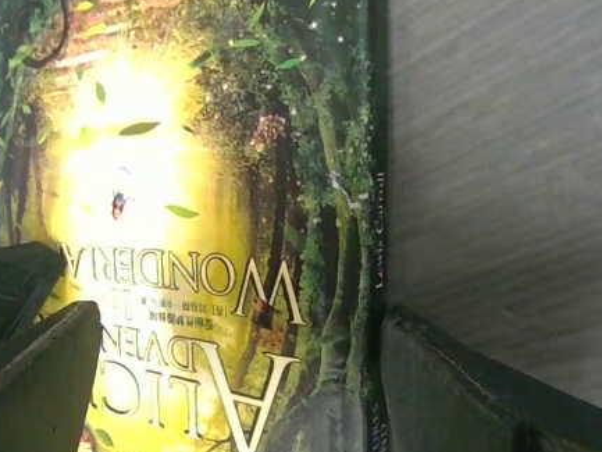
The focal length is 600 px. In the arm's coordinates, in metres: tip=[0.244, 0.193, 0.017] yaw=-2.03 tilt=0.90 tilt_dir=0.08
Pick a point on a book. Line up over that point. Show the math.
Book: at (177, 22)
Spot straight below the gripper: (248, 315)
Gap right in the image ≈ -0.022 m
Gap up in the image ≈ 0.075 m
Image right, in the arm's axes = (cos(yaw), sin(yaw)) = (cos(-2.03), sin(-2.03)) = (-0.443, -0.896)
Image up, in the arm's axes = (-sin(yaw), cos(yaw)) = (0.896, -0.443)
Move = gap right · image right + gap up · image up = -0.022 · (-0.443, -0.896) + 0.075 · (0.896, -0.443) = (0.077, -0.014) m
New position = tip + move = (0.244, 0.193) + (0.077, -0.014) = (0.321, 0.179) m
Distance to move = √(0.077² + (-0.014)²) = 0.078 m
Lined up before the move (within 0.02 m)? 0.078 ≥ 0.02, so no
